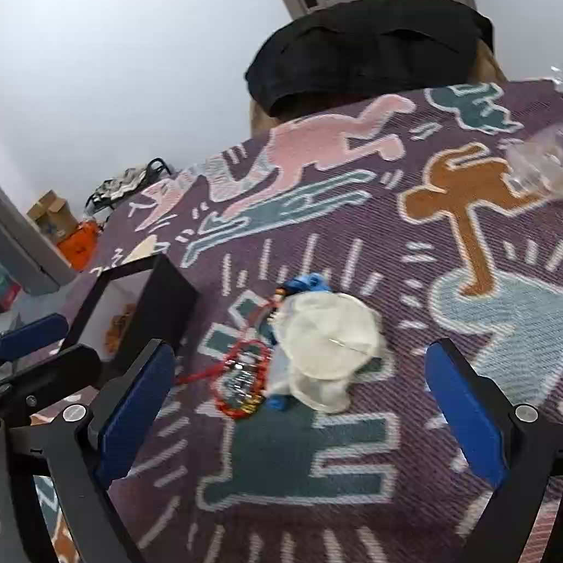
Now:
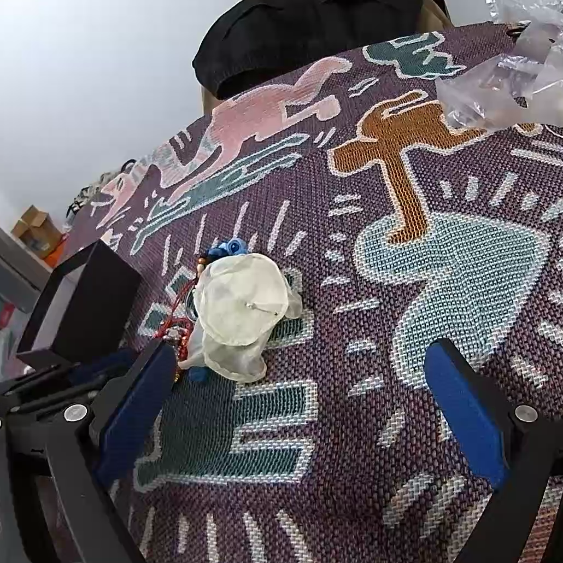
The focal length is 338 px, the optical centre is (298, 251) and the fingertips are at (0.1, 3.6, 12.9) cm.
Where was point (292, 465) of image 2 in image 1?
[377, 487]
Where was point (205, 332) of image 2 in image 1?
[292, 364]
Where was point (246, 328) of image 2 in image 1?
[334, 363]
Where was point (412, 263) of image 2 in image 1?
[482, 316]
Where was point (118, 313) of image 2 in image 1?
[173, 328]
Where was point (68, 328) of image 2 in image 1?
[128, 341]
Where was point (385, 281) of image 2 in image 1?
[458, 330]
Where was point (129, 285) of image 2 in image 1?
[187, 301]
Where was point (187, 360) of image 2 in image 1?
[269, 388]
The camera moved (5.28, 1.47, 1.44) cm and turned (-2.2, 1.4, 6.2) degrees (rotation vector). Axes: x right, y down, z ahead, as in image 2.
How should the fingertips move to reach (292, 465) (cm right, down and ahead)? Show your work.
Same point in image 1: (377, 487)
Lens distortion: too large to triangulate
Depth: about 13.2 cm
Right of the camera: about -0.3 cm
Down from the camera: about 9.8 cm
From the fingertips = (right, down, depth) - fingertips = (-0.3, 9.8, 13.2) - (0.1, 3.6, 12.9) = (-0.4, 6.2, 0.3) cm
Is that point where the fingertips would close? no
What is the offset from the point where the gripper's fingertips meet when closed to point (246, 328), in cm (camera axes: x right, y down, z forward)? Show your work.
Same point in image 1: (334, 363)
Lens distortion: small
Corrected for the turn = (334, 363) rotated by (2.2, -1.4, -6.2) degrees = (336, 345)
Parallax in x = 336 - 246 = 90 px
Pixels from centre = 336 - 298 = 38 px
Depth = (focal length * move right - pixels from centre * move ahead) / parallax = (338 * 5.28 - 38 * 1.44) / 90 = (1784.64 - 54.72) / 90 = 1729.92 / 90 = 19.2 cm
Right of the camera = (x - centre x) * depth / focal length = (246 - 298) * 19.2 / 338 = -3.0 cm
Down from the camera = (y - centre y) * depth / focal length = (328 - 251) * 19.2 / 338 = 4.4 cm
From the fingertips = (right, down, depth) - fingertips = (-3.0, 4.4, 19.2) - (0.1, 3.6, 12.9) = (-3.1, 0.8, 6.3) cm
Is that point where the fingertips would close? no
